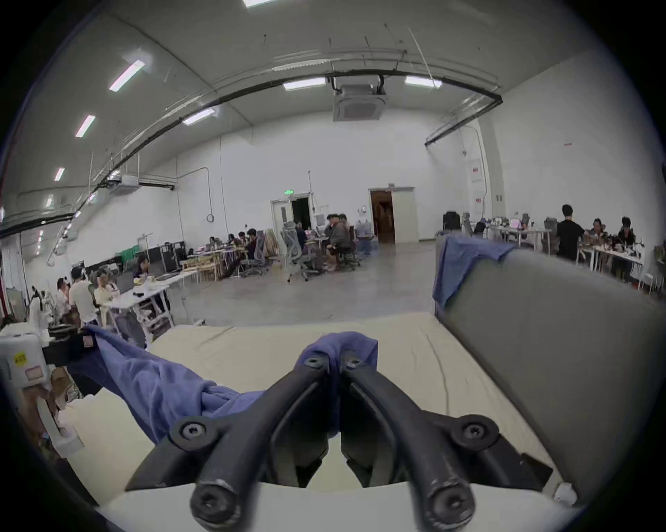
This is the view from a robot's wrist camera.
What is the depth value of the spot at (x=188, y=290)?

~4.11 meters.

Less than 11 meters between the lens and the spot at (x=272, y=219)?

Yes.

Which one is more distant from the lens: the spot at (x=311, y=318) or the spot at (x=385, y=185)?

The spot at (x=385, y=185).

